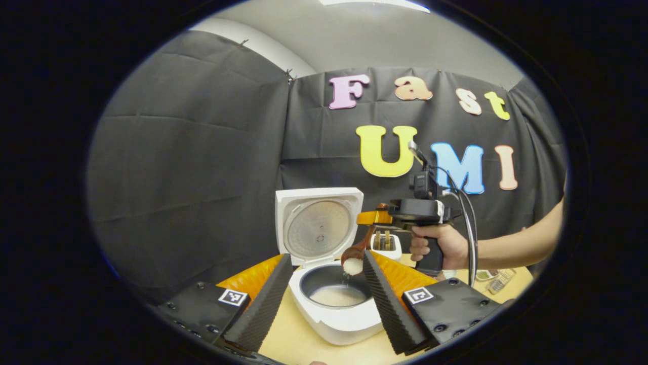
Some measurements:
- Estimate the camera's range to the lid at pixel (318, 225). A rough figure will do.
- Looks like 0.44 m.
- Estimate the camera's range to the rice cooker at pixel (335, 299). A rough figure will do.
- Looks like 0.42 m.
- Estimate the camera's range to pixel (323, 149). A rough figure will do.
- Looks like 0.99 m.
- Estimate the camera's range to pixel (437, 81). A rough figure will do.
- Looks like 0.68 m.
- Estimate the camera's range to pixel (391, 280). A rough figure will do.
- Looks like 0.09 m.
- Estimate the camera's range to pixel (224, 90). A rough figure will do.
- Looks like 0.62 m.
